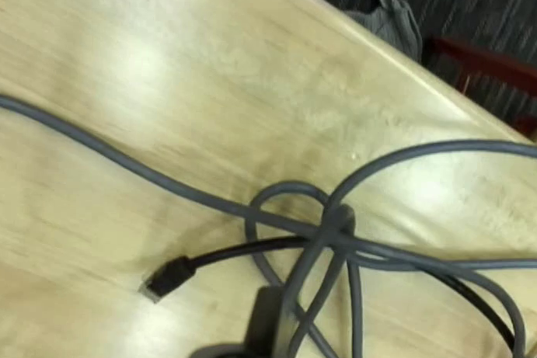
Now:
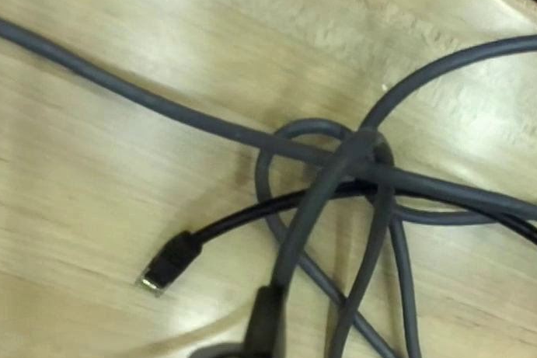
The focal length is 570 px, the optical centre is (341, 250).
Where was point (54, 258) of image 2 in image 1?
[74, 266]
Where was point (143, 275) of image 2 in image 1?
[145, 285]
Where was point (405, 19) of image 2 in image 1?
[373, 108]
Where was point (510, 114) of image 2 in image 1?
[449, 185]
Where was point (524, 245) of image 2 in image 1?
[453, 285]
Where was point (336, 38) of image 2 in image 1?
[319, 116]
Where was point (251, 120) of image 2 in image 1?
[246, 172]
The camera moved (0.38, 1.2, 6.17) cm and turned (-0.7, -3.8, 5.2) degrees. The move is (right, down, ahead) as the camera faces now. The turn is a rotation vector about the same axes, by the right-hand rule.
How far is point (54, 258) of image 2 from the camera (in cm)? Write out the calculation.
Match in image 1: (74, 266)
Lens distortion: small
Without the rotation = (74, 266) rotated by (0.7, 3.8, -5.2) degrees = (121, 280)
Disparity in x = 121 - 54 = 67 px
Pixels from centre = 121 - 341 = -220 px
Depth = (focal length · move right - pixels from centre · move ahead) / disparity = (570 · 0.38 - (-220) · 6.17) / 67 = (216.6 - (-1357.4)) / 67 = 1574 / 67 = 23.5 cm
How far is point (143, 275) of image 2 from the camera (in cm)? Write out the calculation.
Match in image 1: (145, 285)
Lens distortion: small
Without the rotation = (145, 285) rotated by (0.7, 3.8, -5.2) degrees = (190, 293)
Disparity in x = 190 - 143 = 47 px
Pixels from centre = 190 - 341 = -151 px
Depth = (focal length · move right - pixels from centre · move ahead) / disparity = (570 · 0.38 - (-151) · 6.17) / 47 = (216.6 - (-931.67)) / 47 = 1148.27 / 47 = 24.4 cm
